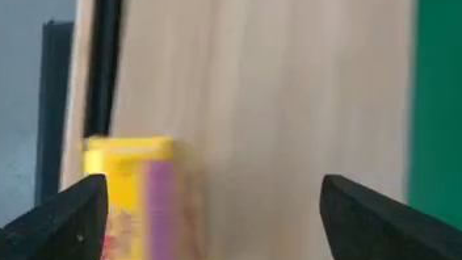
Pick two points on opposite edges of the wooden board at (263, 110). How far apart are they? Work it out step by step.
Actual span ~ 19.4 cm
Edges: (116, 105), (407, 116)
Span in the image = sqrt((407 - 116)**2 + (116 - 105)**2) = 291 px
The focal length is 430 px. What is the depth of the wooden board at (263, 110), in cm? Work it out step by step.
Depth = focal length * actual span / span in the image = 430 * 19.4 / 291 = 28.7 cm
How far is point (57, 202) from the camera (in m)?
0.09
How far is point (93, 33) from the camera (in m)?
0.35
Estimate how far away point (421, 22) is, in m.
0.32
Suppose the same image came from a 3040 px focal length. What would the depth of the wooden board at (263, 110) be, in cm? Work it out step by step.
Depth = focal length * actual span / span in the image = 3040 * 19.4 / 291 = 202.7 cm
